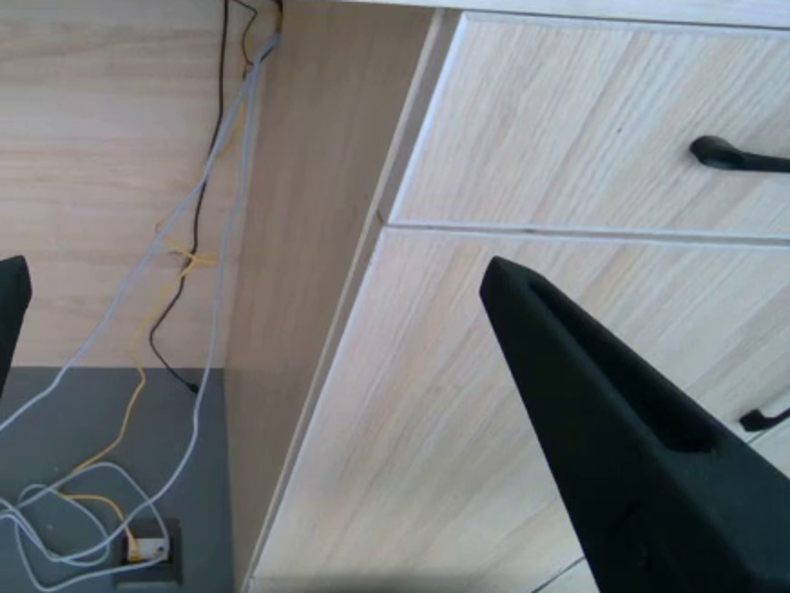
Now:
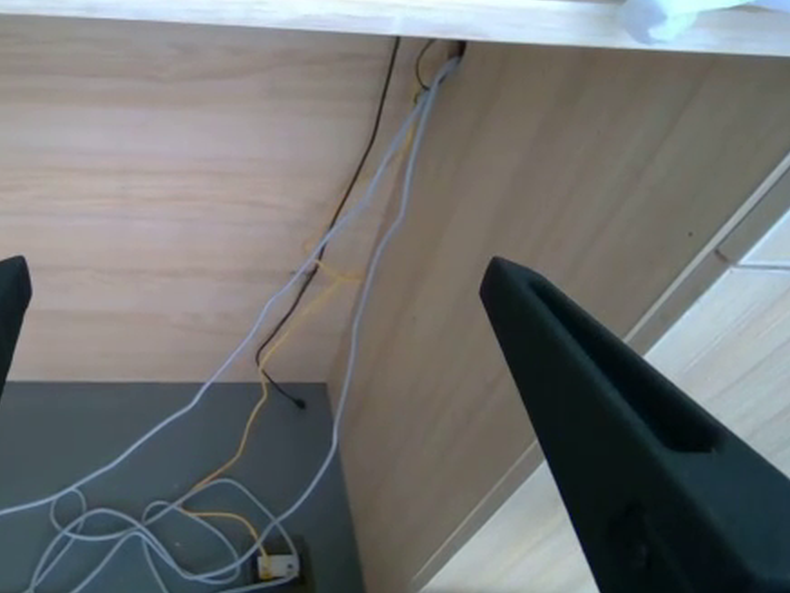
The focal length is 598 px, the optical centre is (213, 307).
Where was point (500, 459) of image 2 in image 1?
[288, 434]
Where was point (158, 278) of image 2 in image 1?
[32, 260]
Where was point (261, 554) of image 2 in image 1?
[128, 535]
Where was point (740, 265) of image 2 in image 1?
[391, 225]
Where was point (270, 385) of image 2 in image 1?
[159, 370]
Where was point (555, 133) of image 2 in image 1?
[316, 101]
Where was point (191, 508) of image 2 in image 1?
[66, 491]
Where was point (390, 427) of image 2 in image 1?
[246, 409]
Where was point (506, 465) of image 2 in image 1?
[289, 440]
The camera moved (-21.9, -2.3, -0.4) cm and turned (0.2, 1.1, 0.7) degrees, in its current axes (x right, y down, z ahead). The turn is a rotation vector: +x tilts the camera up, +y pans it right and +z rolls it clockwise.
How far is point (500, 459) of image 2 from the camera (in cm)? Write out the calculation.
Same point in image 1: (288, 434)
Lens distortion: small
Without the rotation = (288, 434) rotated by (-0.2, -1.1, -0.7) degrees = (278, 435)
Disparity in x = 278 - 500 = -222 px
Pixels from centre = 278 - 213 = 65 px
Depth = (focal length * move right - pixels from centre * move ahead) / disparity = (598 * (-21.9) - 65 * (-0.4)) / (-222) = (-13096.2 - (-26)) / (-222) = -13070.2 / (-222) = 58.9 cm
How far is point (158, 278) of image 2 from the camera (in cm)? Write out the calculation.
Same point in image 1: (32, 260)
Lens distortion: small
Without the rotation = (32, 260) rotated by (-0.2, -1.1, -0.7) degrees = (19, 264)
Disparity in x = 19 - 158 = -139 px
Pixels from centre = 19 - 213 = -194 px
Depth = (focal length * move right - pixels from centre * move ahead) / disparity = (598 * (-21.9) - (-194) * (-0.4)) / (-139) = (-13096.2 - 77.6) / (-139) = -13173.8 / (-139) = 94.8 cm
